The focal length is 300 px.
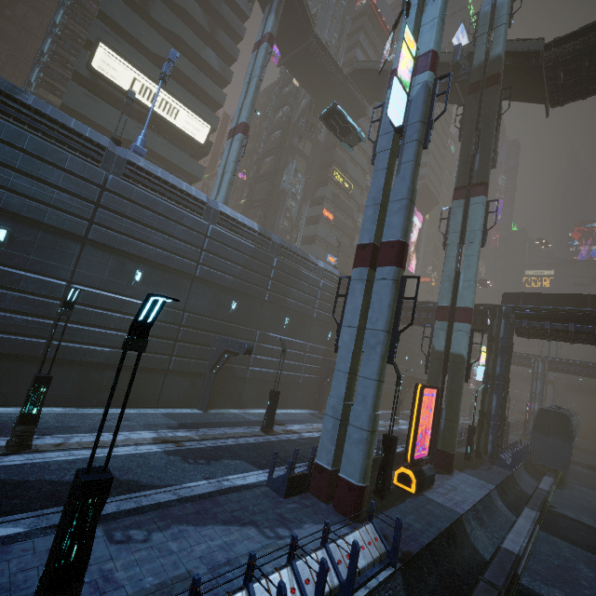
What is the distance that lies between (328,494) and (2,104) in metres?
21.0

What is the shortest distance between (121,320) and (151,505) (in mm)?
10389

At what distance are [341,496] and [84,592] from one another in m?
7.50

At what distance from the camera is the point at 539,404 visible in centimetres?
4375

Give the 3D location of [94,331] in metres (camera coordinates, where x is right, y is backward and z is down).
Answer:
(-10.45, -15.30, 1.70)

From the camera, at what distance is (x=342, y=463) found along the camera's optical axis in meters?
10.8

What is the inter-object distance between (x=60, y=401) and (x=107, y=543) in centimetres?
1059

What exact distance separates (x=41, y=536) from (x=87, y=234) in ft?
43.2

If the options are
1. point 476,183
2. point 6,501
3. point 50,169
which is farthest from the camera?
point 476,183

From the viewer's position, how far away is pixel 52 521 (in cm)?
720

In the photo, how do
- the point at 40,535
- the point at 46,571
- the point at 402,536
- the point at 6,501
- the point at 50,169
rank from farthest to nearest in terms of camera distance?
the point at 50,169, the point at 402,536, the point at 6,501, the point at 40,535, the point at 46,571

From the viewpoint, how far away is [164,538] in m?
7.43

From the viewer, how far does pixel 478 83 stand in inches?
905

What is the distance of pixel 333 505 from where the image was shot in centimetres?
1055

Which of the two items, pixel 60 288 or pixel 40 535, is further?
pixel 60 288

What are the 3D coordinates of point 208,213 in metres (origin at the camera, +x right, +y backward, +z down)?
(-6.03, -19.98, -5.65)

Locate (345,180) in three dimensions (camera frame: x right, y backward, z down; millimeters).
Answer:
(7166, -45406, -17950)

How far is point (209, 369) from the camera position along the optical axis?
19.6m

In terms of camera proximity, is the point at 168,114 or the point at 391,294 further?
the point at 168,114

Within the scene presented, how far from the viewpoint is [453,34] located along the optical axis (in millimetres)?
68750

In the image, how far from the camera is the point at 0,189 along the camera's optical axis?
41.7 feet

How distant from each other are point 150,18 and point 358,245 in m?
32.1

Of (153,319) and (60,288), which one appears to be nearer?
(153,319)
